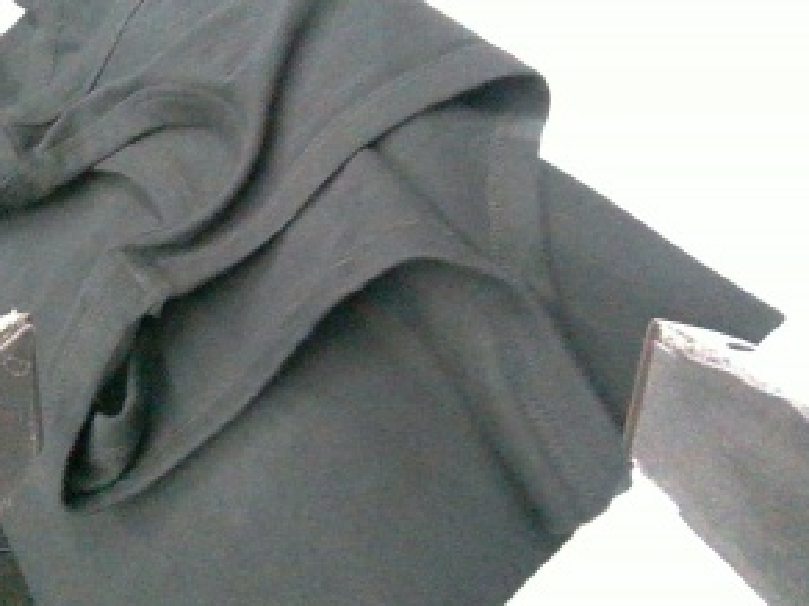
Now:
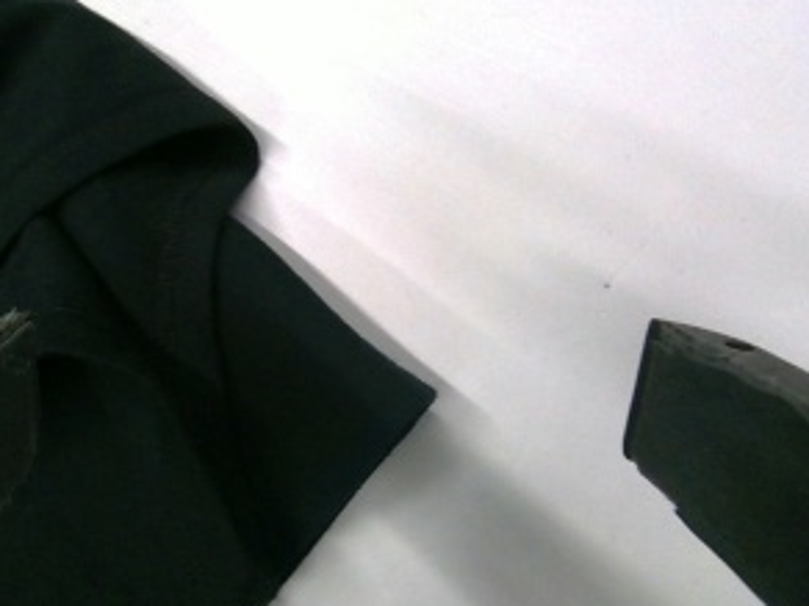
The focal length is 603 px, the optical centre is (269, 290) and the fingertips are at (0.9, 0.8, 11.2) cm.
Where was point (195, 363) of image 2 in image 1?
[529, 279]
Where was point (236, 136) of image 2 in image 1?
[538, 84]
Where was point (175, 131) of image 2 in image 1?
[491, 77]
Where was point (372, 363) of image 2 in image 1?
[717, 286]
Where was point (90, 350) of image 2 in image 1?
[452, 255]
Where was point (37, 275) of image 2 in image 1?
[376, 196]
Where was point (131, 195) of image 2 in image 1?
[453, 131]
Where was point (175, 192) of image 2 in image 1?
[492, 131]
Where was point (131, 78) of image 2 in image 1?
[438, 31]
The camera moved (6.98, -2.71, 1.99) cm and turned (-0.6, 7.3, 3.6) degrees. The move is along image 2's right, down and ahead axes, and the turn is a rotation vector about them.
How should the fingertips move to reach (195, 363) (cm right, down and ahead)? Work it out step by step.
Same point in image 1: (529, 279)
Lens distortion: small
Corrected for the turn = (529, 279) rotated by (0.6, -7.3, -3.6) degrees = (441, 260)
Parallax in x = 441 − 195 = 246 px
Pixels from centre = 441 − 269 = 172 px
Depth = (focal length × move right − pixels from centre × move ahead) / parallax = (603 × 6.98 − 172 × 1.99) / 246 = (4208.94 − 342.28) / 246 = 3866.66 / 246 = 15.7 cm
Right of the camera = (x − centre x) × depth / focal length = (195 − 269) × 15.7 / 603 = -1.9 cm
Down from the camera = (y − centre y) × depth / focal length = (363 − 290) × 15.7 / 603 = 1.9 cm
From the fingertips = (right, down, depth) − fingertips = (-1.9, 1.9, 15.7) − (0.9, 0.8, 11.2) = (-2.8, 1.1, 4.5) cm
Would closing now pinch that exact spot? no
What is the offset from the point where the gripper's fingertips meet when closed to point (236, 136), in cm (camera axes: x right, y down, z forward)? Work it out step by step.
Same point in image 1: (538, 84)
Lens distortion: small
Corrected for the turn = (538, 84) rotated by (0.6, -7.3, -3.6) degrees = (438, 73)
Parallax in x = 438 − 236 = 202 px
Pixels from centre = 438 − 269 = 169 px
Depth = (focal length × move right − pixels from centre × move ahead) / parallax = (603 × 6.98 − 169 × 1.99) / 202 = (4208.94 − 336.31) / 202 = 3872.63 / 202 = 19.2 cm
Right of the camera = (x − centre x) × depth / focal length = (236 − 269) × 19.2 / 603 = -1.1 cm
Down from the camera = (y − centre y) × depth / focal length = (136 − 290) × 19.2 / 603 = -4.9 cm
From the fingertips = (right, down, depth) − fingertips = (-1.1, -4.9, 19.2) − (0.9, 0.8, 11.2) = (-2.0, -5.7, 8.0) cm
Would closing now pinch that exact spot? no
